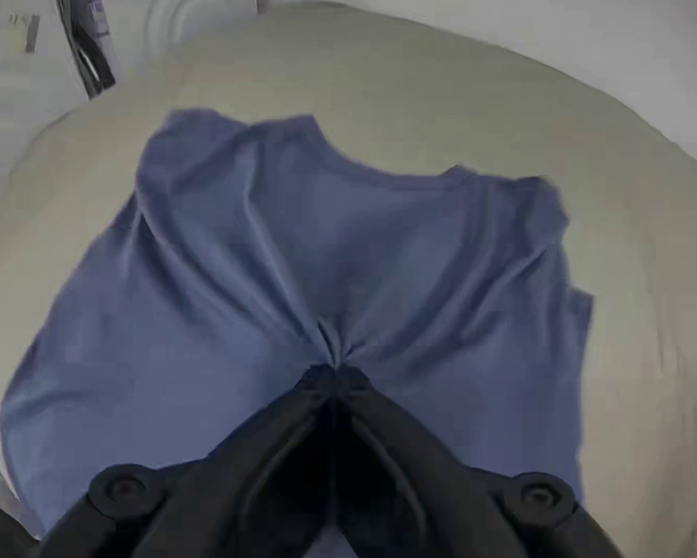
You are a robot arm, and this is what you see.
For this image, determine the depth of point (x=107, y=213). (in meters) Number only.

0.205

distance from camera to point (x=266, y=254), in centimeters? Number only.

18.5

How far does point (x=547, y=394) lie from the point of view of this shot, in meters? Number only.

0.159

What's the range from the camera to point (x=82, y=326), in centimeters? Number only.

15.4

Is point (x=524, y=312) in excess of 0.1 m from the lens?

yes

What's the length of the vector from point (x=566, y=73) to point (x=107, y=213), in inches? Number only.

43.2

